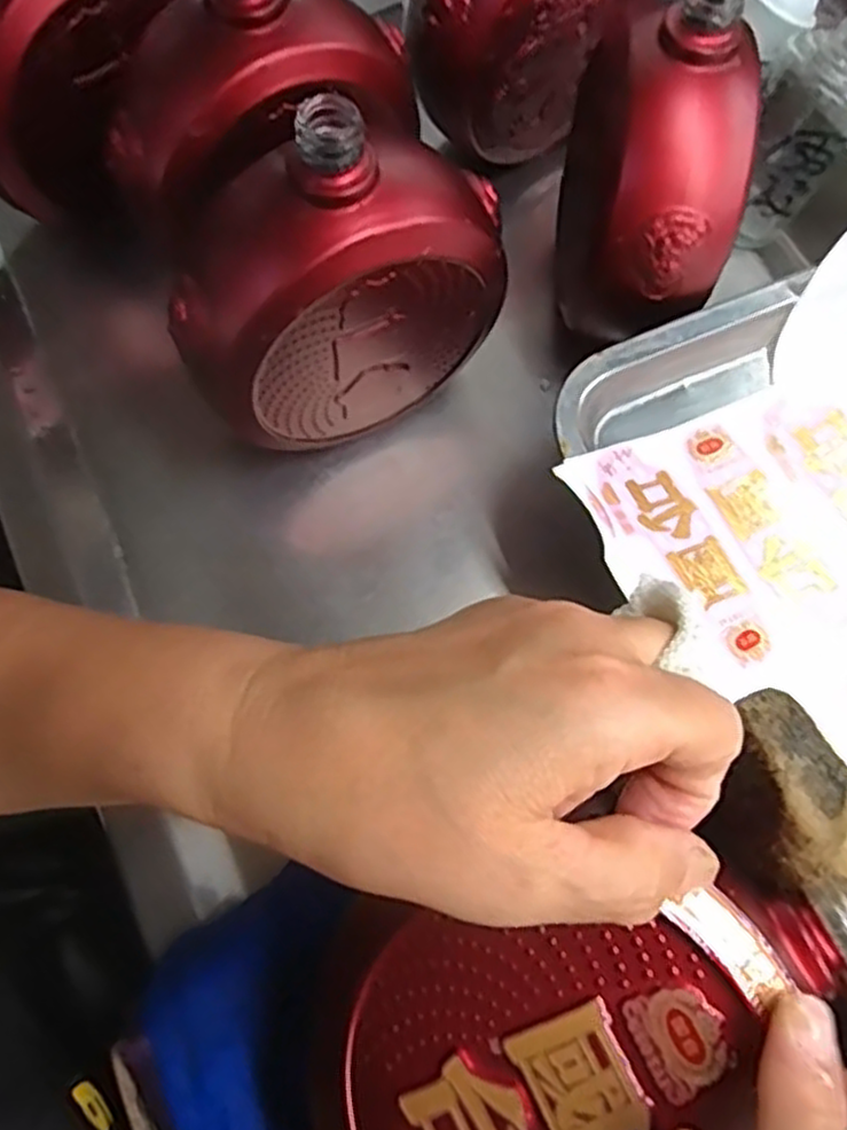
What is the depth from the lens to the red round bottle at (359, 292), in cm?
32.7
